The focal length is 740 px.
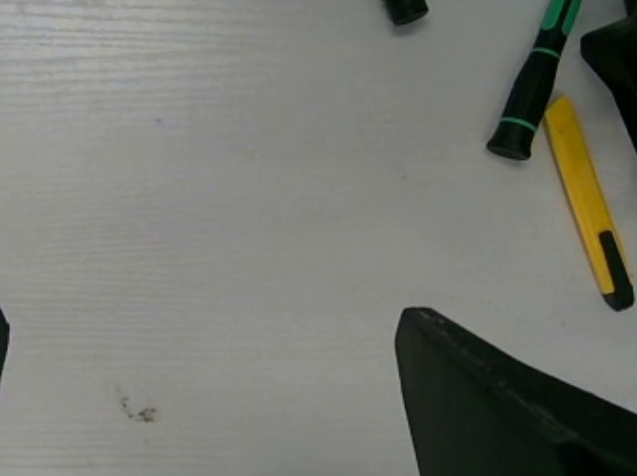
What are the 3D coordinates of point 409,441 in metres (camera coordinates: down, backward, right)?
(0.092, -0.343, 0.040)

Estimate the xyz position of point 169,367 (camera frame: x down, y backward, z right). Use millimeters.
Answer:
(57, -320, -66)

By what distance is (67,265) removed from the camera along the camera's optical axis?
310mm

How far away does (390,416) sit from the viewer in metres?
0.341

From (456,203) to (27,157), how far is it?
19.1 cm

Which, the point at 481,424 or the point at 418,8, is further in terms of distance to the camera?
the point at 418,8

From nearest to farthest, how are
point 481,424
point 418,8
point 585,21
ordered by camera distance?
point 481,424 → point 418,8 → point 585,21

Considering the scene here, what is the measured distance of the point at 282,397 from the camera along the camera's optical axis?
33.1cm

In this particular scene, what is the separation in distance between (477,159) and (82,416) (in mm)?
210

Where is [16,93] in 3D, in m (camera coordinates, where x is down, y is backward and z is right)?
(-0.062, -0.303, -0.129)

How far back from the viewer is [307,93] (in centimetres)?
32.9

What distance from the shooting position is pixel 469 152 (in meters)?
0.344

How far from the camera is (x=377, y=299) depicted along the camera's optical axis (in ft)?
1.108

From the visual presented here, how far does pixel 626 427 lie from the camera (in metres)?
0.089

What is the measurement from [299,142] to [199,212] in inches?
2.13

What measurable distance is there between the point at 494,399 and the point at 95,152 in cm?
24.7

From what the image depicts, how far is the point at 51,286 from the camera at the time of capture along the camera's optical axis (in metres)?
0.309

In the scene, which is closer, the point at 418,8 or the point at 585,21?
the point at 418,8

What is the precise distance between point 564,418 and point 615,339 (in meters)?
0.291

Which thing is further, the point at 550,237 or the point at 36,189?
the point at 550,237

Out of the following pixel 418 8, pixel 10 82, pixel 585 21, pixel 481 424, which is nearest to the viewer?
pixel 481 424

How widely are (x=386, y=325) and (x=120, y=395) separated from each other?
123 mm

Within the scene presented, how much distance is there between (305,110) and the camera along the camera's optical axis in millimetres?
329
